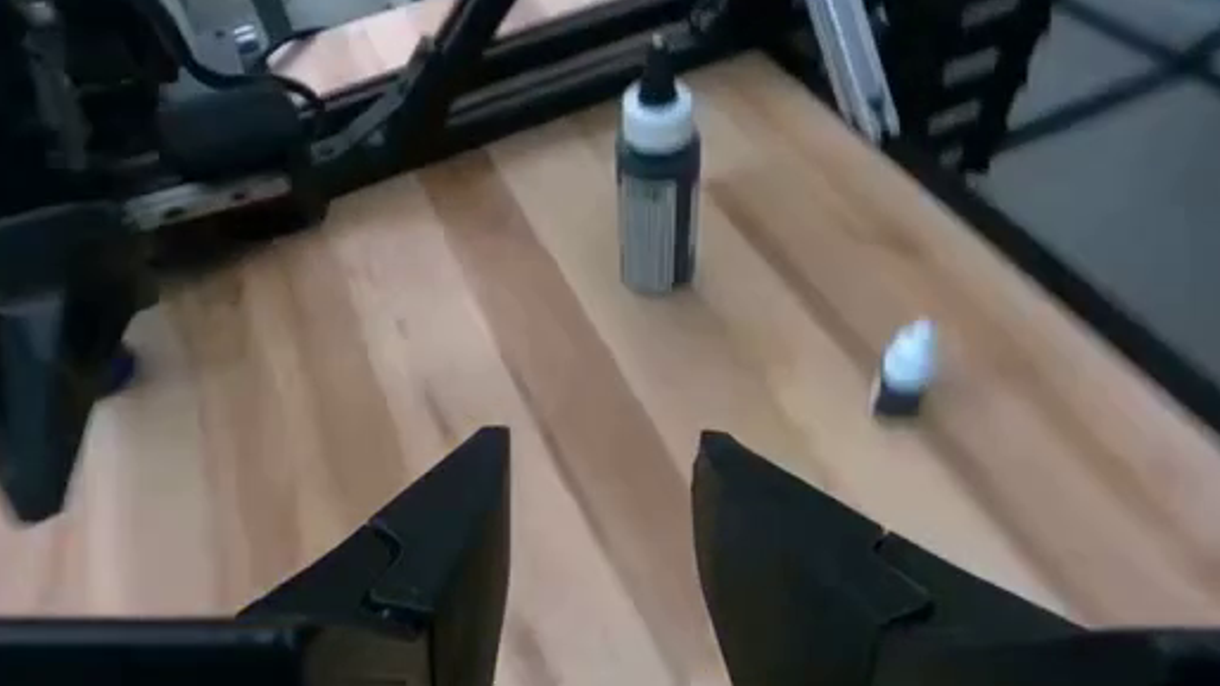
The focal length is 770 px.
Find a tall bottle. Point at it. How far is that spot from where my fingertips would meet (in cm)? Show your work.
Where the fingertips would meet: at (616, 471), depth ≈ 11.0 cm
Tall bottle: at (656, 172), depth ≈ 30.9 cm
Forward = object depth - fingertip depth = 30.9 - 11.0 = 19.9 cm
Right of the fingertips ≈ 3.5 cm
Down from the fingertips ≈ -8.5 cm
Total distance = √(forward² + right² + down²) = √(19.9² + 3.5² + (-8.5)²) = 21.9 cm
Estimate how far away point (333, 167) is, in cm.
43.1
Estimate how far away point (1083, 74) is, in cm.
170.2
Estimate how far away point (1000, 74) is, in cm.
54.5
